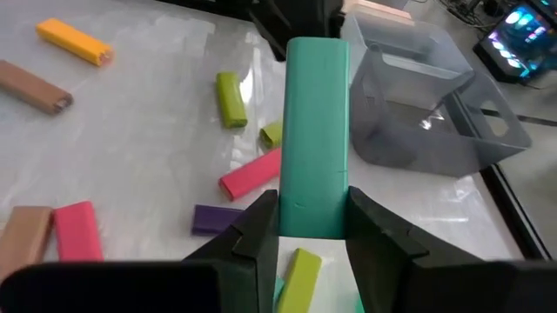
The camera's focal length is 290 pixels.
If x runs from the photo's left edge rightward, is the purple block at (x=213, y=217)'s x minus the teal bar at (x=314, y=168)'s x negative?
yes
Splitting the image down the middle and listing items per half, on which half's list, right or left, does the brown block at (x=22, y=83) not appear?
right
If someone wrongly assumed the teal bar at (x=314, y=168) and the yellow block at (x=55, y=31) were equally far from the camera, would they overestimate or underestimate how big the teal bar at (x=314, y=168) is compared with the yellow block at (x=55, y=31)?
overestimate
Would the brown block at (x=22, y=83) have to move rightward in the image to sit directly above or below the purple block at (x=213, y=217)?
yes
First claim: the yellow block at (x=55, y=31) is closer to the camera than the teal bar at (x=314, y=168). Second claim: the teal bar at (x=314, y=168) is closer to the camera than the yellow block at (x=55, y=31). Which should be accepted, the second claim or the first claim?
the second claim
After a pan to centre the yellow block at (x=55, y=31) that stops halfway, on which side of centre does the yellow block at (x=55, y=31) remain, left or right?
left
